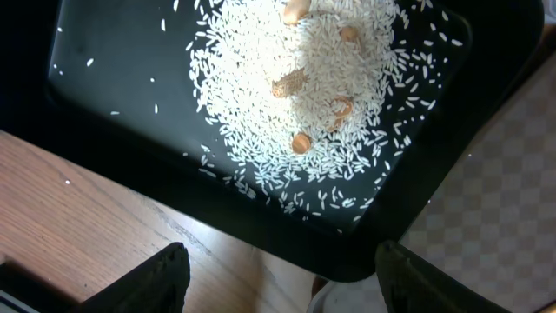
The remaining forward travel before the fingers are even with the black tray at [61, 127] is 11 centimetres.
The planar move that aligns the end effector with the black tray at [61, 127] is 15 centimetres to the left and 1 centimetre up.
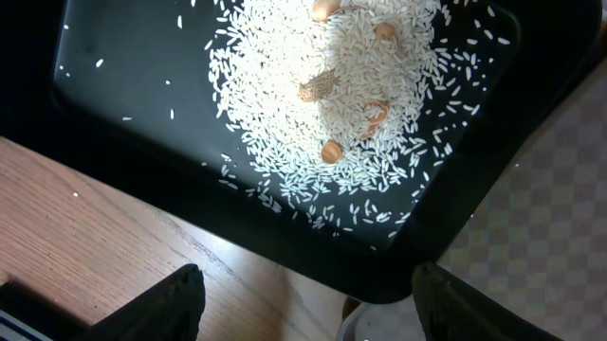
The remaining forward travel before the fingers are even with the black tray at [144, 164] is 11 centimetres.
